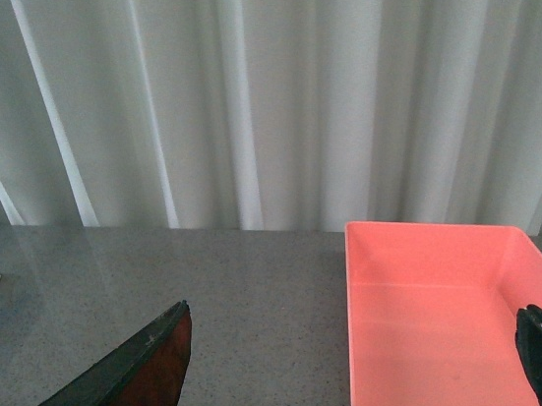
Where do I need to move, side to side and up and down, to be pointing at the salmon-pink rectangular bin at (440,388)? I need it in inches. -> 5.2 inches to the right; 12.0 inches down
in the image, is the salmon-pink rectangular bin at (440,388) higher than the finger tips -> no
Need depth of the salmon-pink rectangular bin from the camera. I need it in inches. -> ~17.1 inches
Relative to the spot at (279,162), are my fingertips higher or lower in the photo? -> lower
